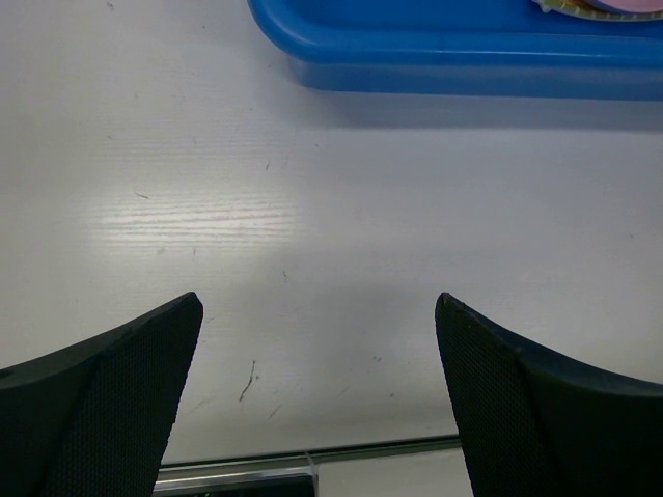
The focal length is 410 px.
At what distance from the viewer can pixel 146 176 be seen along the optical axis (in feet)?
1.167

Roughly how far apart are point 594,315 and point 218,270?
1.270ft

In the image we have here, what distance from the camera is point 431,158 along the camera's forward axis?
0.395 meters

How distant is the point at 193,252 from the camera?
1.187 ft

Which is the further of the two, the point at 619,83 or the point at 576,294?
the point at 576,294

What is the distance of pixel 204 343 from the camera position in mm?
363

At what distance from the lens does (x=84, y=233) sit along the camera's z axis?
0.348m

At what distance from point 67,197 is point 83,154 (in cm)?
4.0

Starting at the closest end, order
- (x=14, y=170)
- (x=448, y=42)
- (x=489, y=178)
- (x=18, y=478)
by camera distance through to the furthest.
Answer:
(x=18, y=478)
(x=448, y=42)
(x=14, y=170)
(x=489, y=178)

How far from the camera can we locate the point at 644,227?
0.436 m

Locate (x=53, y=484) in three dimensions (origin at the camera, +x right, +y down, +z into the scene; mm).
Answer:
(-51, 43, 73)

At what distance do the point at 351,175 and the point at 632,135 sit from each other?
0.312m

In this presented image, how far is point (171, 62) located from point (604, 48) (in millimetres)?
336

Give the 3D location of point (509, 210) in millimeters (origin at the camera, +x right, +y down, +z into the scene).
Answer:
(179, -38, 408)

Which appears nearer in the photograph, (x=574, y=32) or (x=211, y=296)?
(x=211, y=296)

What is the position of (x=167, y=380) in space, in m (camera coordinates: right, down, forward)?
(-0.047, 0.038, 0.117)

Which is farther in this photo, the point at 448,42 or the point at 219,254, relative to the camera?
the point at 219,254

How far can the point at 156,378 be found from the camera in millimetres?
110

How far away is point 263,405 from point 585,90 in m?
0.422

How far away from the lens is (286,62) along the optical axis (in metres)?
0.374

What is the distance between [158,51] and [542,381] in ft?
1.297

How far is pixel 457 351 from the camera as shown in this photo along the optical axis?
12.0 cm

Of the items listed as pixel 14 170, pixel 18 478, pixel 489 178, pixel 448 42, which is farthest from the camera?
pixel 489 178
